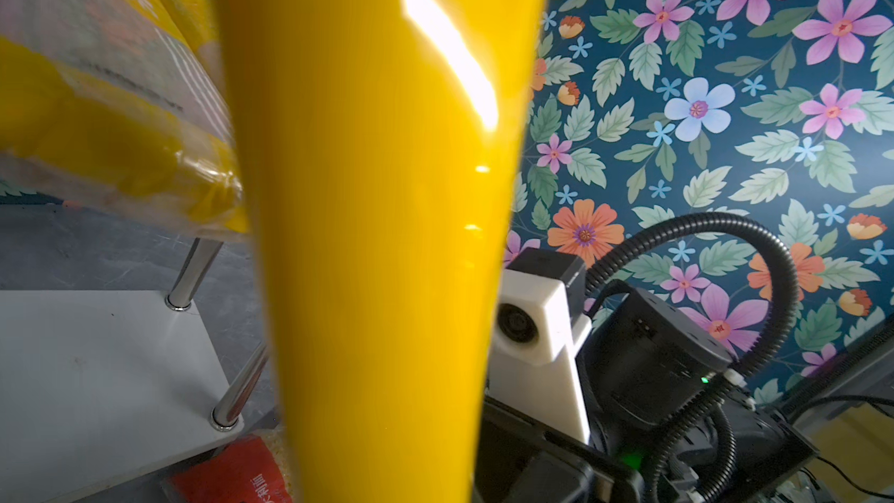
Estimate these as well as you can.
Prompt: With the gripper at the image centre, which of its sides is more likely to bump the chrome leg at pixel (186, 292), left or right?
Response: left

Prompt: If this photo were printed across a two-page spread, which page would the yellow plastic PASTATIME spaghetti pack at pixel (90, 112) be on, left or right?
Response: left

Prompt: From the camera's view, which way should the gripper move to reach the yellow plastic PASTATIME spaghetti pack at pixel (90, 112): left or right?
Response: left

